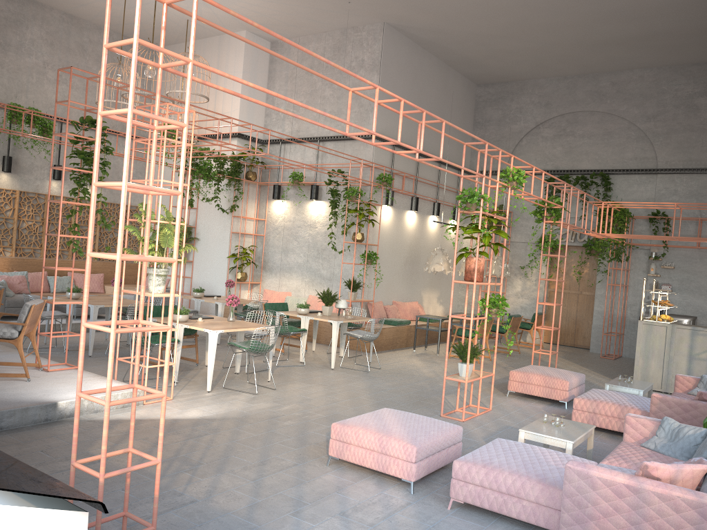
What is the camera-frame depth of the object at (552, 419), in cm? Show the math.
Edge pixels: (543, 418), (564, 423)
True span across the line of sight ≈ 22.1 cm
Span in the image = √((564 - 543)² + (423 - 418)²) = 22 px
Focal length ≈ 610 px
Depth = focal length × true span / span in the image = 610 × 22.1 / 22 = 612.8 cm
